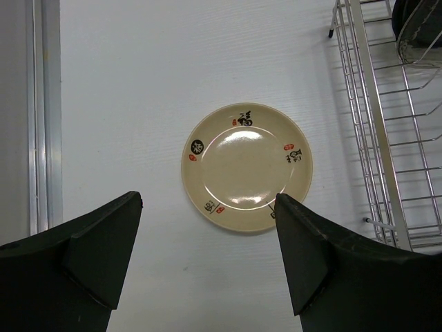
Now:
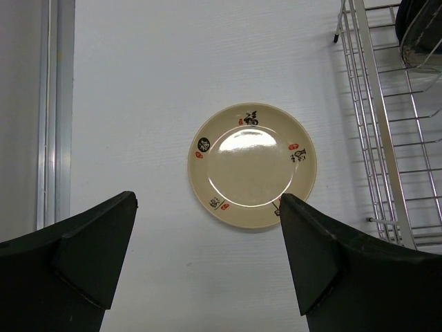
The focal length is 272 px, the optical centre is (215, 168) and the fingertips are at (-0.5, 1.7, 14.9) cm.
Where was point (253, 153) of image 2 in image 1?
[248, 154]
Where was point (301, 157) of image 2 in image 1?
[297, 157]
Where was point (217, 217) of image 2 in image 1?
[213, 221]
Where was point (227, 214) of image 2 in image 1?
[222, 217]
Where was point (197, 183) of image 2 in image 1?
[191, 187]
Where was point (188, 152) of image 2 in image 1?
[182, 155]
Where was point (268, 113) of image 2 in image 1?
[263, 113]
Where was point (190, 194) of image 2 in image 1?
[185, 197]
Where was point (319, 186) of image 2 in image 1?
[315, 186]
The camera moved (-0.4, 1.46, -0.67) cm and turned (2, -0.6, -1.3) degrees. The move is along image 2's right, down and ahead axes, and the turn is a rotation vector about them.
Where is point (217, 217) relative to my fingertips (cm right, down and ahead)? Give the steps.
Match in image 1: (213, 221)
Lens distortion: small
Corrected for the turn = (213, 221) rotated by (-2, 0.6, 1.3) degrees = (215, 231)
Parallax in y = 231 - 217 = 14 px
Pixels from centre = 231 - 168 = 63 px
Depth = (focal length * move down - pixels from centre * move ahead) / parallax = (272 * 1.46 - 63 * (-0.67)) / 14 = (397.12 - (-42.21)) / 14 = 439.33 / 14 = 31.4 cm
Right of the camera = (x - centre x) * depth / focal length = (217 - 215) * 31.4 / 272 = 0.2 cm
Down from the camera = (y - centre y) * depth / focal length = (217 - 168) * 31.4 / 272 = 5.7 cm
Offset = (right, down, depth) - fingertips = (0.2, 5.7, 31.4) - (-0.5, 1.7, 14.9) = (0.7, 4.0, 16.5) cm
Between the fingers? no
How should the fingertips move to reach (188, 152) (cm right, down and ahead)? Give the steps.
Match in image 1: (182, 155)
Lens distortion: small
Corrected for the turn = (182, 155) rotated by (-2, 0.6, 1.3) degrees = (185, 164)
Parallax in y = 164 - 152 = 12 px
Pixels from centre = 164 - 168 = -4 px
Depth = (focal length * move down - pixels from centre * move ahead) / parallax = (272 * 1.46 - (-4) * (-0.67)) / 12 = (397.12 - 2.68) / 12 = 394.44 / 12 = 32.9 cm
Right of the camera = (x - centre x) * depth / focal length = (188 - 215) * 32.9 / 272 = -3.3 cm
Down from the camera = (y - centre y) * depth / focal length = (152 - 168) * 32.9 / 272 = -1.9 cm
Offset = (right, down, depth) - fingertips = (-3.3, -1.9, 32.9) - (-0.5, 1.7, 14.9) = (-2.8, -3.6, 18.0) cm
Between the fingers? no
